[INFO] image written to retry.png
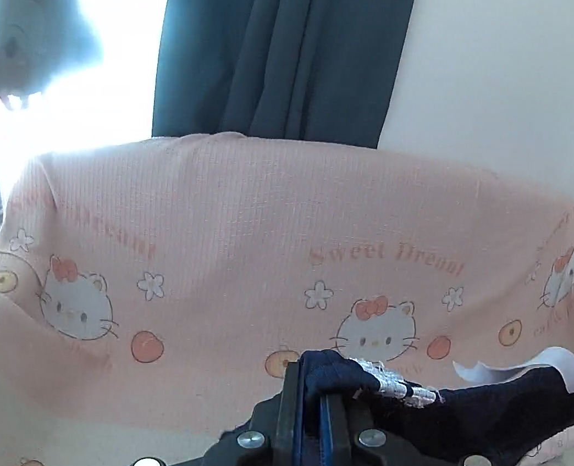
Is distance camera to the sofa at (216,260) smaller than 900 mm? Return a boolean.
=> True
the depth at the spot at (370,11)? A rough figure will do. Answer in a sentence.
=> The camera is 559 mm from the spot at (370,11).
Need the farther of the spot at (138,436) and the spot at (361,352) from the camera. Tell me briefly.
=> the spot at (361,352)
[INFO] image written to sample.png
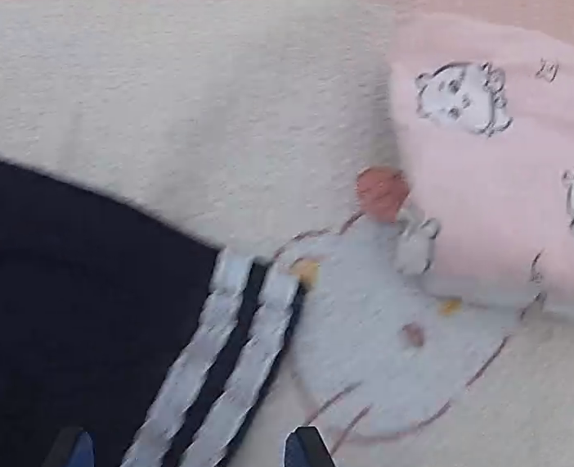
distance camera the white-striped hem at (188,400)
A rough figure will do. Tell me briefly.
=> Estimated at 148 mm.
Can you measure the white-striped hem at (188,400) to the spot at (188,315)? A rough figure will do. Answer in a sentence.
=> I'd say 28 mm.
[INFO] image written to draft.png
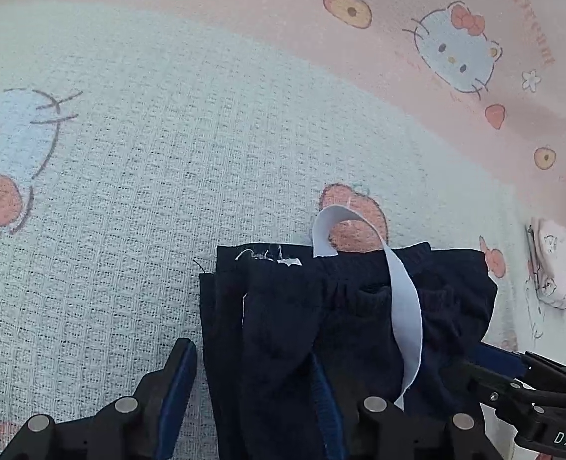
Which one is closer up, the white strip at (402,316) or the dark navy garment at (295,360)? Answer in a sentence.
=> The dark navy garment is closer.
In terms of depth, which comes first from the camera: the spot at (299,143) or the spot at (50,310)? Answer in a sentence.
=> The spot at (50,310) is in front.
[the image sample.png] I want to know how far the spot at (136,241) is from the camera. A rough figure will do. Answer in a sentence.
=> It's 166 mm away.
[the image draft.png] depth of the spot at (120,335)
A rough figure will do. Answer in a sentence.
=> I'd say 123 mm.
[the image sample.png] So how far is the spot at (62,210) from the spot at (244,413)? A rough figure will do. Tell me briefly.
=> Somewhere around 94 mm.
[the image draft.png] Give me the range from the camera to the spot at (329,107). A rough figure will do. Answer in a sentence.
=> I'd say 258 mm.
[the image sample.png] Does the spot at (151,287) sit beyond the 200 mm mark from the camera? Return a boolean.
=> False
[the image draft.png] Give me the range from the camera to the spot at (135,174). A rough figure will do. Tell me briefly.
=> About 158 mm from the camera.
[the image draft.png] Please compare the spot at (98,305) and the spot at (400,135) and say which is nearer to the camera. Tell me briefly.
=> The spot at (98,305), it seems.
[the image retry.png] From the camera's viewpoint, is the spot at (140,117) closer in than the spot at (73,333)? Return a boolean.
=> False
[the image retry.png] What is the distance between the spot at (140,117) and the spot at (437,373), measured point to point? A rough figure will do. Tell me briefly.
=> Looks like 805 mm.
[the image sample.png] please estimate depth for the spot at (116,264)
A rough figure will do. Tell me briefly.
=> Estimated at 161 mm.
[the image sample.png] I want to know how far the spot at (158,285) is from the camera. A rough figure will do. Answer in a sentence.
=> Its depth is about 161 mm.
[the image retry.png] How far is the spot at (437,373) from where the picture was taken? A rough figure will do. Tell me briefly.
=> Depth: 592 mm.
